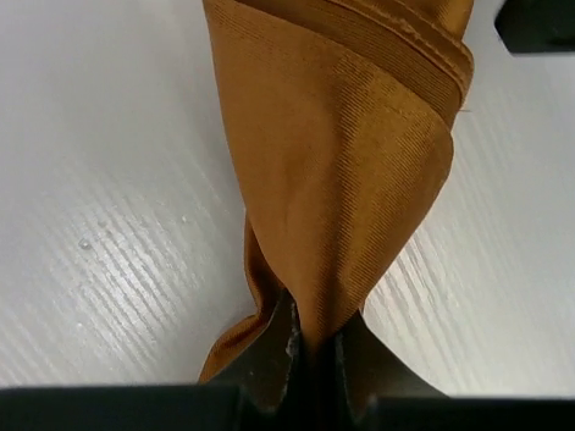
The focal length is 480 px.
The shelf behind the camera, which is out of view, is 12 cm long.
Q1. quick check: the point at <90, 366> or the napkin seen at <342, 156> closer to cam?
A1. The napkin seen at <342, 156>

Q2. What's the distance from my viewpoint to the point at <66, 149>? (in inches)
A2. 5.4 inches

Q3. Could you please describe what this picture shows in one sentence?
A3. A piece of folded, brownish-orange fabric lies on a pale, shiny surface, with its lower end at the dark gripper at the bottom of the view.

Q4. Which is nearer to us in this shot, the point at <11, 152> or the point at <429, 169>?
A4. The point at <429, 169>

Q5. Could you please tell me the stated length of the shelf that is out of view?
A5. 12 cm

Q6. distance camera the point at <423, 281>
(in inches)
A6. 6.2 inches

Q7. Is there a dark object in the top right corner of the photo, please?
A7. Yes, there is a dark object in the top right corner.

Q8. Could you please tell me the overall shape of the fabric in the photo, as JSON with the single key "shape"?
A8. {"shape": "long, folded strip that narrows toward the bottom"}

